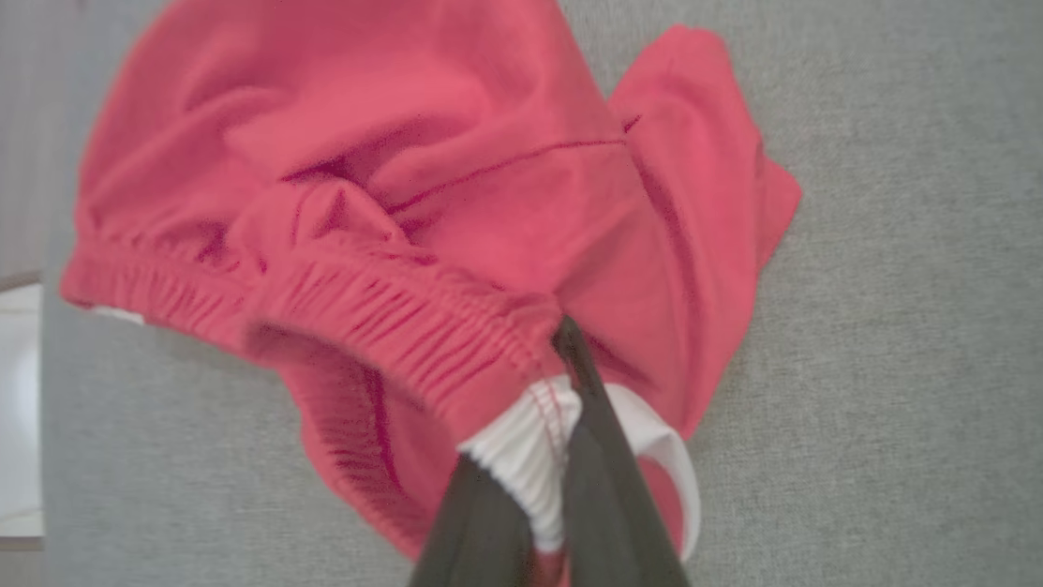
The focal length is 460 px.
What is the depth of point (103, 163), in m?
0.143
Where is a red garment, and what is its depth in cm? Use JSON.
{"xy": [366, 164], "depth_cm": 13.4}
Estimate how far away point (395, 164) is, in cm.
12.8
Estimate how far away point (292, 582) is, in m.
0.160
